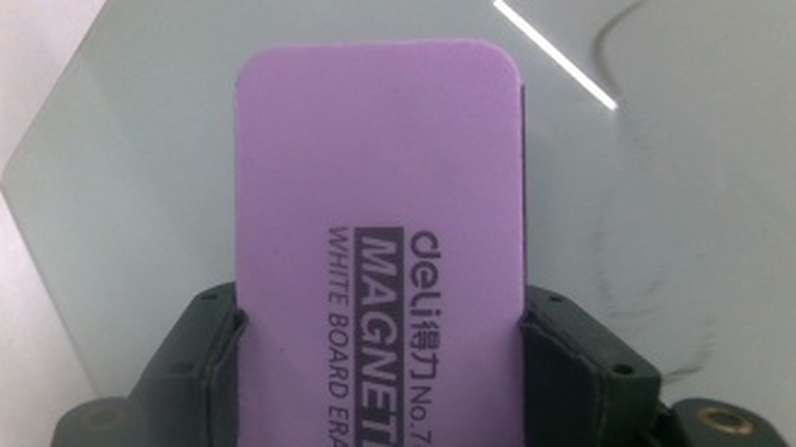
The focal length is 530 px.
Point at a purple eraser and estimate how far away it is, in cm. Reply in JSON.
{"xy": [381, 221], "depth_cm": 8.6}
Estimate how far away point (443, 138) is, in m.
0.085
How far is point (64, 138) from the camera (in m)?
0.189
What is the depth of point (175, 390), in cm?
7.0
